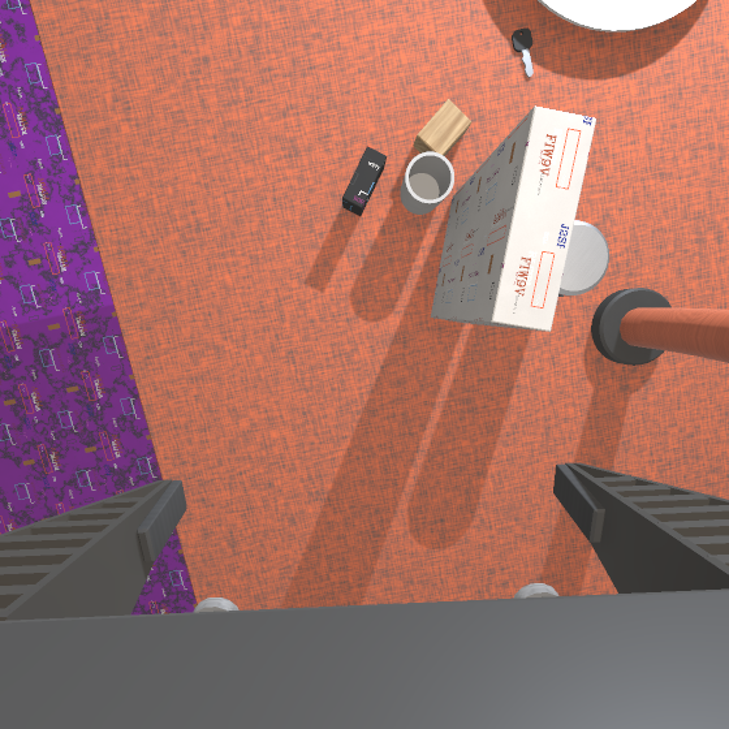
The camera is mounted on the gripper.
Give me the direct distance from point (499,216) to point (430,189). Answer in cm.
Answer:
19.5 cm.
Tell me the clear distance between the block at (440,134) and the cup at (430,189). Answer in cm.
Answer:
0.8 cm.
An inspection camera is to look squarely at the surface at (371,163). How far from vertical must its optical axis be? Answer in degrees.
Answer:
0 deg.
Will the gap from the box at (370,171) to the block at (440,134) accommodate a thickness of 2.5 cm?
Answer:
Yep.
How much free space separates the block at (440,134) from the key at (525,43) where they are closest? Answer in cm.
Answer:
9.1 cm.
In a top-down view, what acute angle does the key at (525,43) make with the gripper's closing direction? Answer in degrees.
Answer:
77 deg.
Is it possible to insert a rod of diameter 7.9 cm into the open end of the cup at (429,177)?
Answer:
Nope.
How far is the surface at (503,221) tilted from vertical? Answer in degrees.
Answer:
0 deg.
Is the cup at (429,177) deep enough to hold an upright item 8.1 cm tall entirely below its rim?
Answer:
Nope.
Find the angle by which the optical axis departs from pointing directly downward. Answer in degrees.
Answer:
7 deg.
